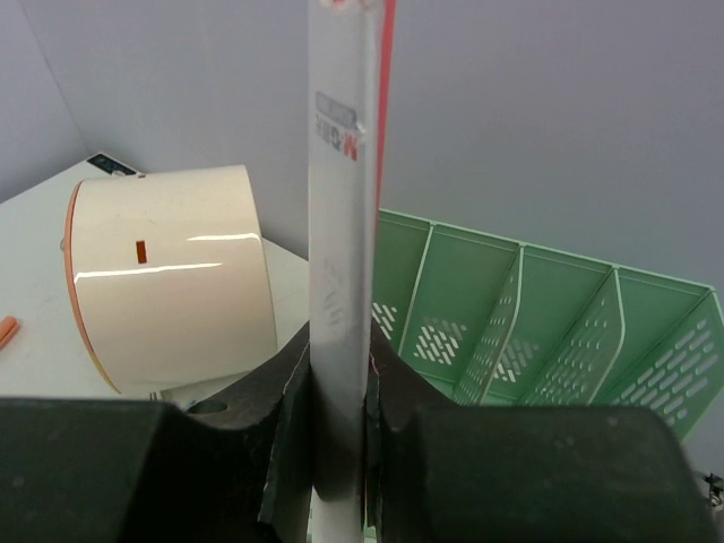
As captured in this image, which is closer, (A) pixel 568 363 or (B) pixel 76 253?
(B) pixel 76 253

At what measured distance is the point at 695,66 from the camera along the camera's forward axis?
329 mm

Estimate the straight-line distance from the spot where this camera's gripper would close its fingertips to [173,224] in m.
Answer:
0.319

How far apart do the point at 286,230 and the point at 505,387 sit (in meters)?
0.418

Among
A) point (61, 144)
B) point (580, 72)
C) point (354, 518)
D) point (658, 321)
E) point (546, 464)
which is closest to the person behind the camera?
point (546, 464)

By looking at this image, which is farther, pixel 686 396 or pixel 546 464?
pixel 686 396

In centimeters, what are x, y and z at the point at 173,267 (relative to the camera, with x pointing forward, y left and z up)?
(39.9, 17.1, 1.0)

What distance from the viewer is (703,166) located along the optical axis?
0.366 metres

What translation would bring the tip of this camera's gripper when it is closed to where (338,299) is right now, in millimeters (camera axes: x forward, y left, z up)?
(-62, -2, 12)

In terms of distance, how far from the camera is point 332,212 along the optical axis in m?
0.082

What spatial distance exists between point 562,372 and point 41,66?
94.6 centimetres

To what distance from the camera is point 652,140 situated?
0.374 metres

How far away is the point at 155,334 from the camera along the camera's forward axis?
0.409 meters

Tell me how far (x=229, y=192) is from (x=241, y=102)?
225mm

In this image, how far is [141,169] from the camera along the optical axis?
0.852m

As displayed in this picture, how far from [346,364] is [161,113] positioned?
2.476 ft

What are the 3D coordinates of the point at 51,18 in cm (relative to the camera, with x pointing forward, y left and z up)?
(69.4, 49.2, 41.0)

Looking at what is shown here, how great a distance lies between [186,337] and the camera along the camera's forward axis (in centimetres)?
42.2

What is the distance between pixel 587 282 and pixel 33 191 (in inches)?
35.83

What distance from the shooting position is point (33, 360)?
0.579 metres

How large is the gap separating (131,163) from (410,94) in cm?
63.4

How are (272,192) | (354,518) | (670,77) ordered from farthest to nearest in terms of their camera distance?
(272,192) > (670,77) > (354,518)

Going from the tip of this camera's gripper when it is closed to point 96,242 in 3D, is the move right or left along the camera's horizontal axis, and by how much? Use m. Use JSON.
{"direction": "left", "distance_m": 0.229}

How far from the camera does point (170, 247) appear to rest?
401mm

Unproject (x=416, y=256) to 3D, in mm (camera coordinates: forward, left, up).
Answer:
(419, -51, 21)

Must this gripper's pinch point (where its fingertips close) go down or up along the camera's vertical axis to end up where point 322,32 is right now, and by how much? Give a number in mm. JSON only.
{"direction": "up", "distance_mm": 57}

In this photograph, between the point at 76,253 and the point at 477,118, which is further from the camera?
the point at 477,118
